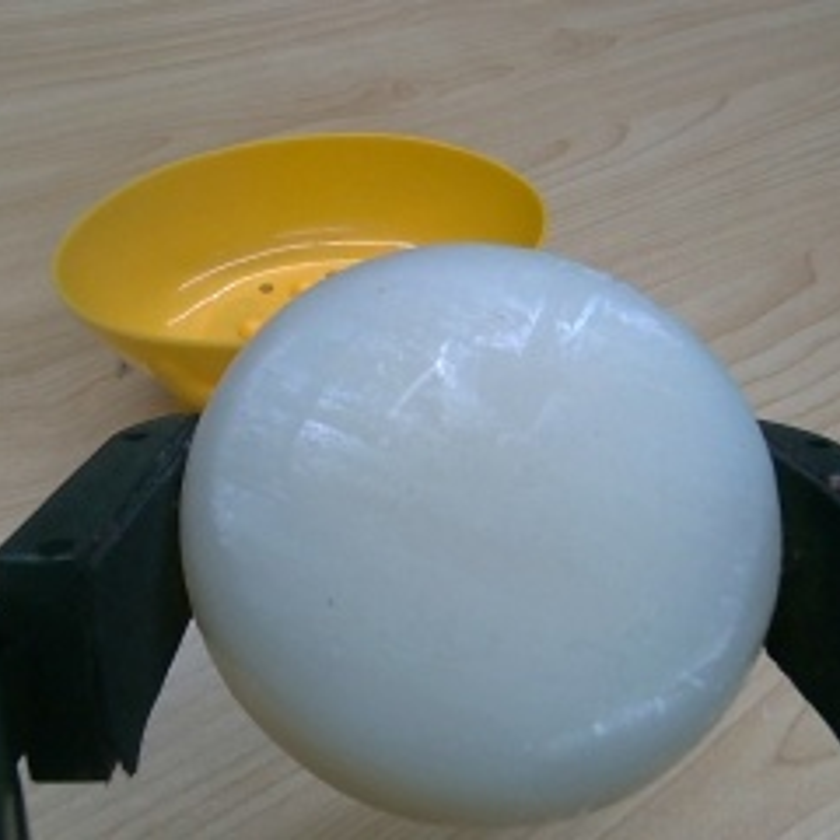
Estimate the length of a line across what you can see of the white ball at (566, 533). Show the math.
Physical size ≈ 6.2 cm
Endpoints: (183, 533), (778, 533)
Apparent size = 778 − 183 = 595 px
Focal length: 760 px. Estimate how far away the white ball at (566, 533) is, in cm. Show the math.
Distance = focal length × physical size ÷ apparent size = 760 × 6.2 ÷ 595 = 7.9 cm
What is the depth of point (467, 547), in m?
0.07
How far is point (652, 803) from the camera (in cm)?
17.5
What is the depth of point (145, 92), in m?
0.31
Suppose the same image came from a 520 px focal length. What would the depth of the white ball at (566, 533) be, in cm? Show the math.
Distance = focal length × physical size ÷ apparent size = 520 × 6.2 ÷ 595 = 5.4 cm
